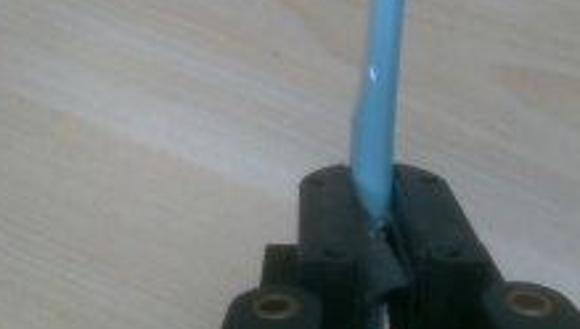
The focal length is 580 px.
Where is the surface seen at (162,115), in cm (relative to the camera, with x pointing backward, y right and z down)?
(-19.4, -4.2, -1.6)

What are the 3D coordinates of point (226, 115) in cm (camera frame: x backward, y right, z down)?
(-19.0, -2.1, -1.6)

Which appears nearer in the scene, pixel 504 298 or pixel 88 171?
pixel 504 298

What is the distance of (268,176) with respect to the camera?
180mm

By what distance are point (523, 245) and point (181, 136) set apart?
0.363ft

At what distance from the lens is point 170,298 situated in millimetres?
171

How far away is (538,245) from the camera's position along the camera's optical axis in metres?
0.159

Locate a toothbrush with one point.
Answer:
[377, 83]

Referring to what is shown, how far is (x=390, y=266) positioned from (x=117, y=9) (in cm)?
16.6

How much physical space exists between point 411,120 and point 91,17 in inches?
4.84

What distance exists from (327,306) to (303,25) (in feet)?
0.456

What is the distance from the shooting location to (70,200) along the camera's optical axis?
18.7cm

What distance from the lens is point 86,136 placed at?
19.6 centimetres

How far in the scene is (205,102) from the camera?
19.4 cm

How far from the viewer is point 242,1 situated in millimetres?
207

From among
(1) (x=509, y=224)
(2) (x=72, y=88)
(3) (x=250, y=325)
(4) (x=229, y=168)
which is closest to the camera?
(3) (x=250, y=325)

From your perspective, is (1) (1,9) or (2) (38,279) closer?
(2) (38,279)

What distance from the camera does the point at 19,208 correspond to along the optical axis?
0.189 meters
